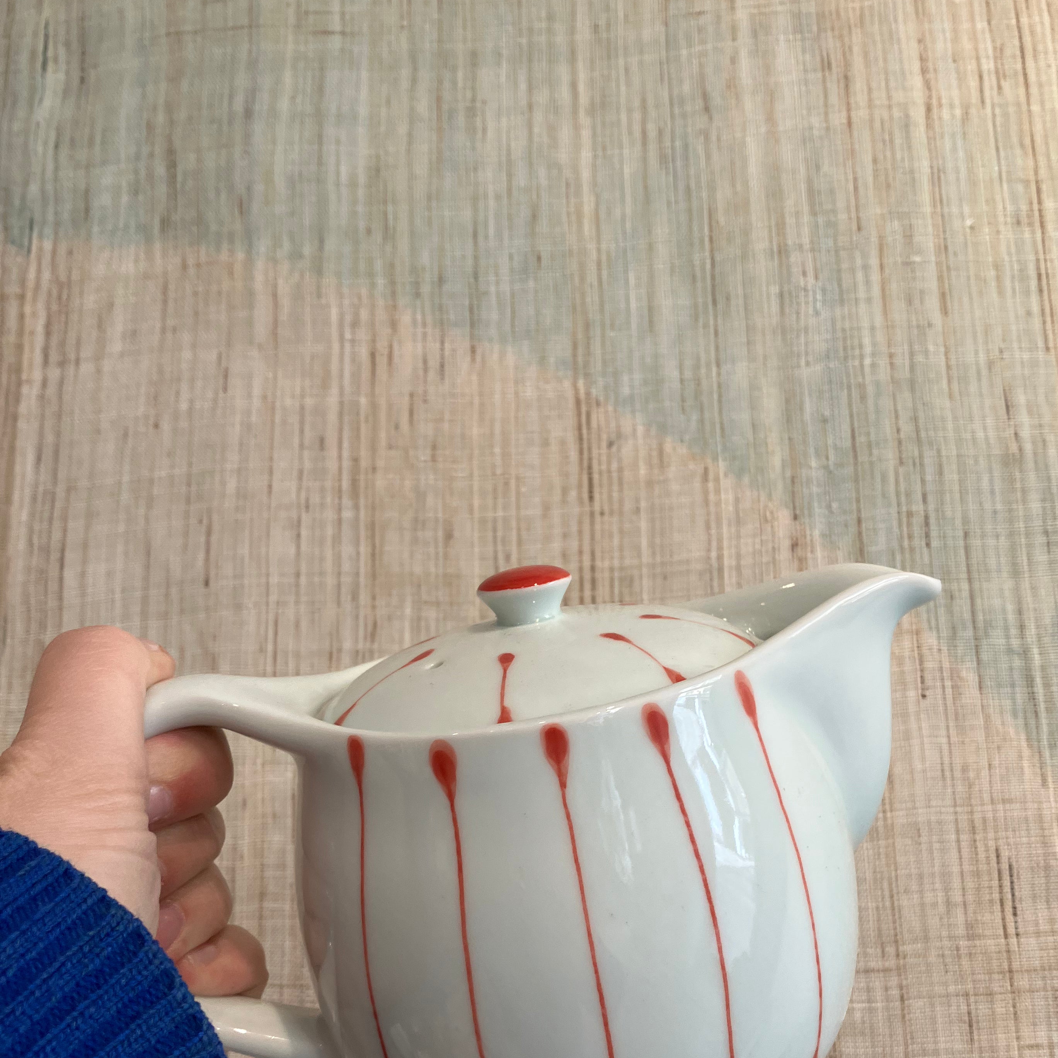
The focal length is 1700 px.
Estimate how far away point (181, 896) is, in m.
0.421
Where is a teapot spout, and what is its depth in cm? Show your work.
Location: (834, 662)
Opposite edges: (809, 572), (868, 828)
Size in the image = √((868 - 809)² + (828 - 572)²) = 263 px
Real size ≈ 5.6 cm
Depth = focal length × real size / size in the image = 1700 × 5.6 / 263 = 36.2 cm
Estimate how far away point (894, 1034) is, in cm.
46.5
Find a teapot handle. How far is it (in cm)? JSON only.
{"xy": [285, 733], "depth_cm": 35.1}
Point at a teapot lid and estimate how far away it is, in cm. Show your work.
Location: (533, 661)
Opposite edges: (321, 711), (739, 630)
Size in the image = √((739 - 321)² + (711 - 630)²) = 426 px
Real size ≈ 8.7 cm
Depth = focal length × real size / size in the image = 1700 × 8.7 / 426 = 34.7 cm
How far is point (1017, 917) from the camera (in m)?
0.465
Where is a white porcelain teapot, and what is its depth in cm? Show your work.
Location: (577, 863)
Opposite edges: (228, 1044), (939, 589)
Size in the image = √((939 - 228)² + (1044 - 589)²) = 844 px
Real size ≈ 16.6 cm
Depth = focal length × real size / size in the image = 1700 × 16.6 / 844 = 33.4 cm
